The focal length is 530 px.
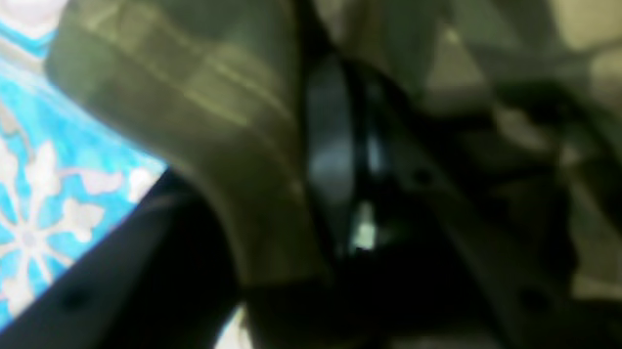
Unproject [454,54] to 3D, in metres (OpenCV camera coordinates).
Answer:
(0.028, -0.024, 0.102)

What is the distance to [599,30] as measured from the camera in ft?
0.307

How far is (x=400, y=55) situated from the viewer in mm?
105

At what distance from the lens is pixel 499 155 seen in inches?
4.06

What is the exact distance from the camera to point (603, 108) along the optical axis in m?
0.096

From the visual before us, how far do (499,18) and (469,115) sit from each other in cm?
1.9

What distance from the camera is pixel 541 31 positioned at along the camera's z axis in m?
0.096

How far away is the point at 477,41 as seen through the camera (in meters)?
0.100

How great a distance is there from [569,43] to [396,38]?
0.032 metres

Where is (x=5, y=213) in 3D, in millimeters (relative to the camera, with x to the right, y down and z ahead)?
(-97, 12, 172)

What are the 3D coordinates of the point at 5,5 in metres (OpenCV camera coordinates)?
(-0.089, -0.050, 0.153)

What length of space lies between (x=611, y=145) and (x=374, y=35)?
5.0 centimetres

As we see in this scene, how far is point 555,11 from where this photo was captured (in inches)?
3.74

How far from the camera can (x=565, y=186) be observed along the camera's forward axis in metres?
0.102

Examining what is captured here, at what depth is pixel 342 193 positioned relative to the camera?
9.9 centimetres

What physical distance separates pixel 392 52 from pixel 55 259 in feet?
0.409
